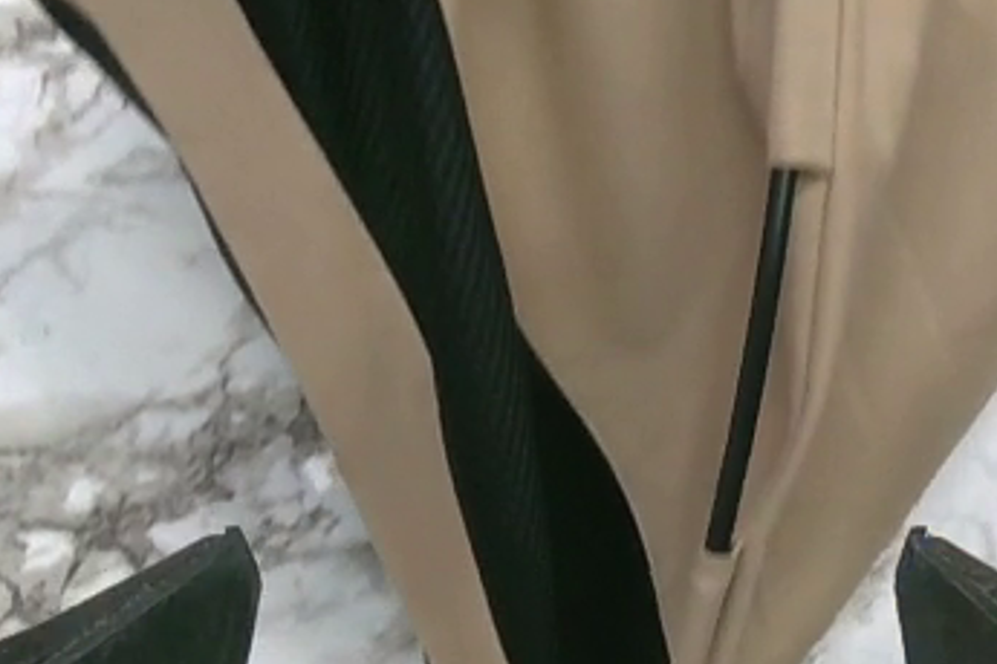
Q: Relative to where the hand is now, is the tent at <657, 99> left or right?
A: Easy: right.
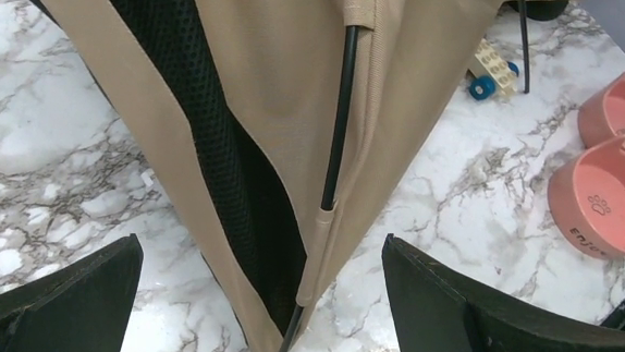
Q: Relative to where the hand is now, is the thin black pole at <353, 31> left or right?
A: Easy: right.
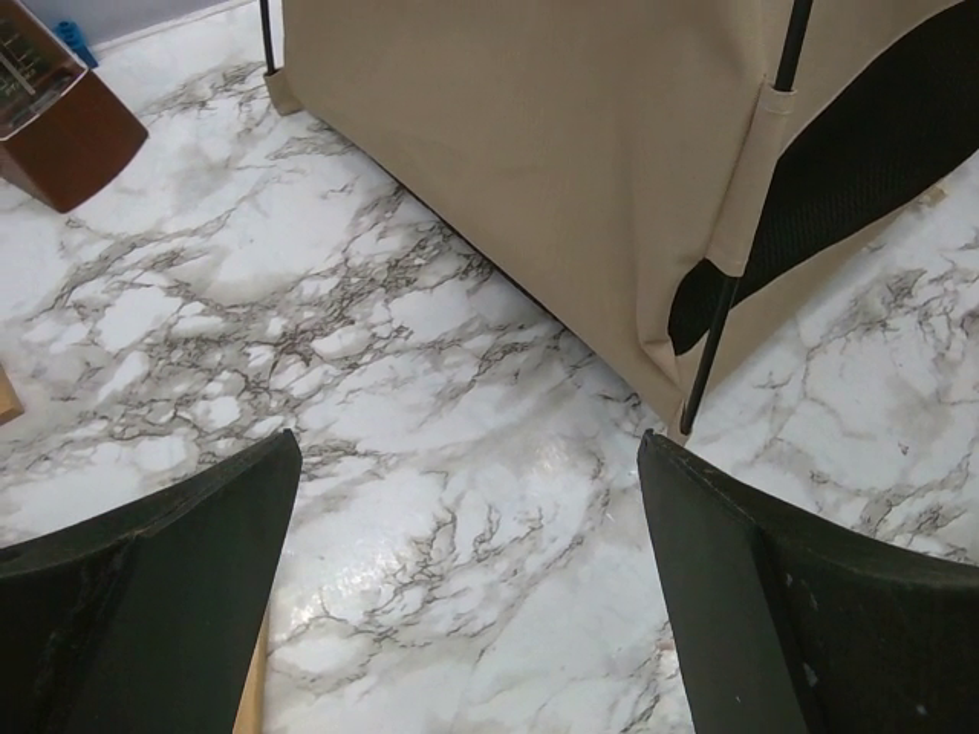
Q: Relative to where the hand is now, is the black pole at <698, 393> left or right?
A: Easy: right.
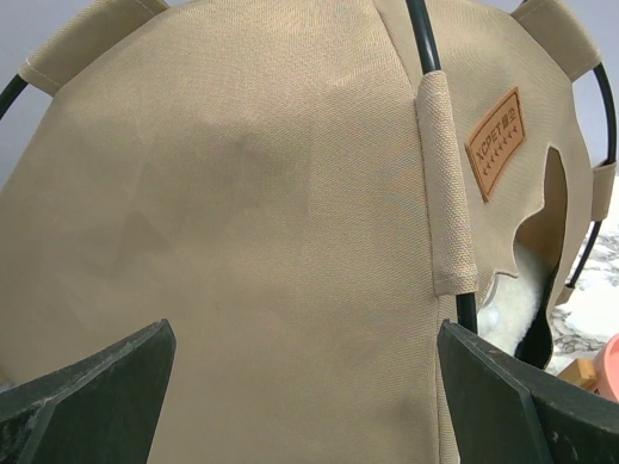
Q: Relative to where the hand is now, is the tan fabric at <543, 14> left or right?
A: Easy: right.
